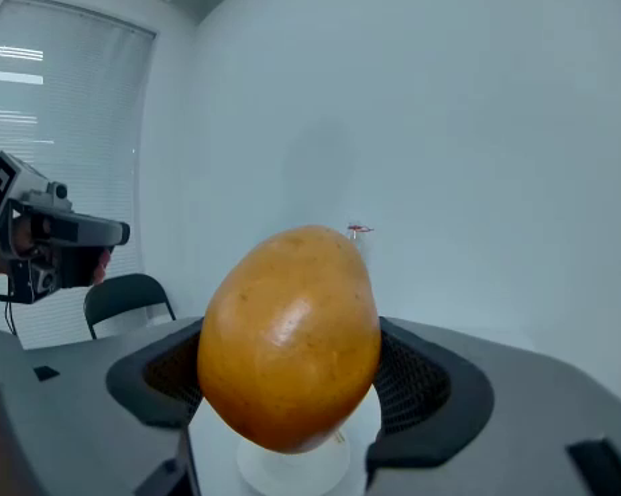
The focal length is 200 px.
When the spot at [193, 83] and the spot at [377, 241] are compared by distance to the camera, the closer is the spot at [377, 241].
When the spot at [388, 224] and the spot at [126, 296] are compared by distance to the camera, the closer is the spot at [388, 224].
When the spot at [400, 256] and the spot at [199, 251] are compared by distance to the camera, the closer is the spot at [400, 256].
The spot at [405, 271] sits 57.6 cm from the camera.
The estimated distance from the spot at [388, 224] to the spot at [377, 241] is 6.1 cm.
Between the spot at [193, 83] and the spot at [126, 296], the distance is 134.2 cm.
The 3D distance between the spot at [199, 251] and the spot at [400, 256] comes to 94.7 cm.
